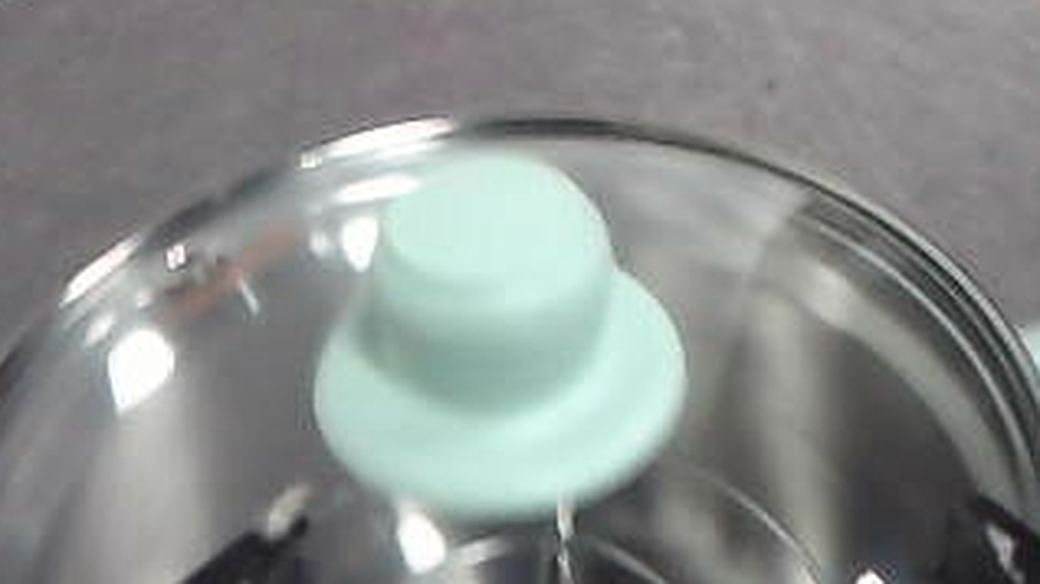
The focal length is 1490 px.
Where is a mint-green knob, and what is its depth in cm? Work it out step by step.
Location: (497, 372)
Opposite edges: (443, 513), (583, 195)
Apparent size = √((583 − 443)² + (513 − 195)²) = 347 px
Actual size ≈ 4.4 cm
Distance from the camera = focal length × actual size / apparent size = 1490 × 4.4 / 347 = 18.9 cm
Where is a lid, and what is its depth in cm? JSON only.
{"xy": [628, 447], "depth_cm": 18.9}
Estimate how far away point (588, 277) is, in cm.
18.7
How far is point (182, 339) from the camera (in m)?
0.25
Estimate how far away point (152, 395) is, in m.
0.24
